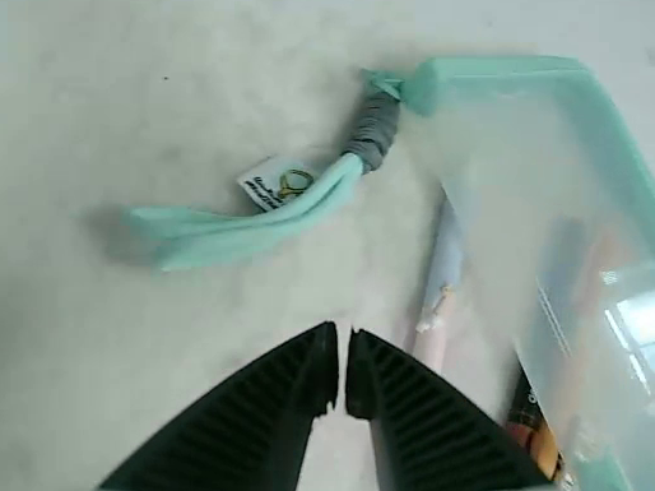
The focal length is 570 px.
Is the point at (602, 162) nearer to the point the photo was taken from than the point at (208, 106)? Reply YES or NO. Answer: NO
Camera-to-point at (263, 172) range, in inches? Answer: 8.9 inches
Please determine whether the point at (64, 59) is closer to the camera than the point at (528, 330). Reply YES or NO. Answer: YES
